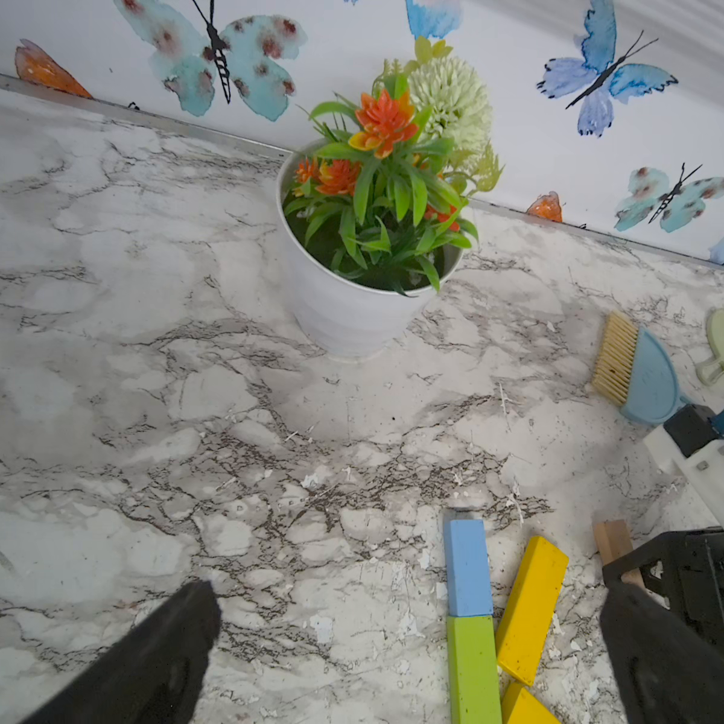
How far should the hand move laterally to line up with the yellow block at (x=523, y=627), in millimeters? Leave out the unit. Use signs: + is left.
-84

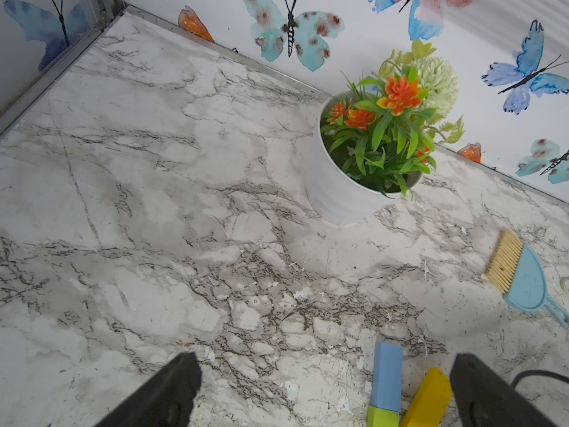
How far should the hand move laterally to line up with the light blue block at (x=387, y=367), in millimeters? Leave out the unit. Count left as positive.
-71

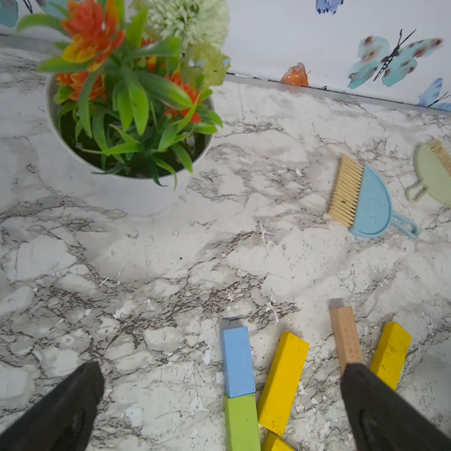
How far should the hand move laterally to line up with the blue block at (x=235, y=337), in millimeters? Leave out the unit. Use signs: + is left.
-16

